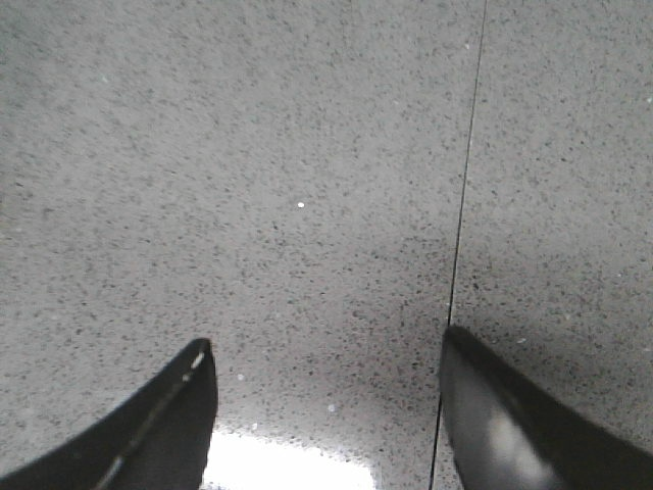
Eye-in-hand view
distance camera the surface at [502, 456]
Answer in centimetres. Answer in JSON.
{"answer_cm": 8.1}
For this image, is the camera closer to the surface at [498, 215] or not, when compared with the surface at [23, 113]? Answer in JSON.
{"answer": true}
Compute the depth of the surface at [512, 144] in camera coordinates. Answer in centimetres. Answer in JSON.
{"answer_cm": 33.4}
Find the distance between the surface at [496, 162] and the camera. Answer in centimetres. Answer in JSON.
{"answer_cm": 33.2}
Where along the depth axis is the surface at [50, 33], counting from the camera, in centimetres? Answer in JSON.
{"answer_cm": 40.0}
